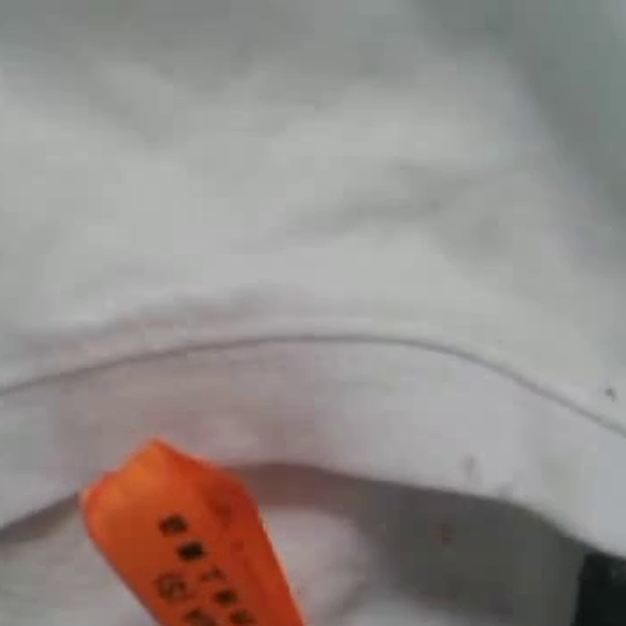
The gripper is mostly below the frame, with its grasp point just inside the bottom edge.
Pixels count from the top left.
What left-right shift would put the TCP in line with the orange tag? (Unit: centimetres)
left by 0.3

Left or right of the gripper: the T-shirt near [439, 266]?
right

how far ahead of the gripper tips is the T-shirt along its axis
(Unit: centimetres) Leave out the unit.
1.4

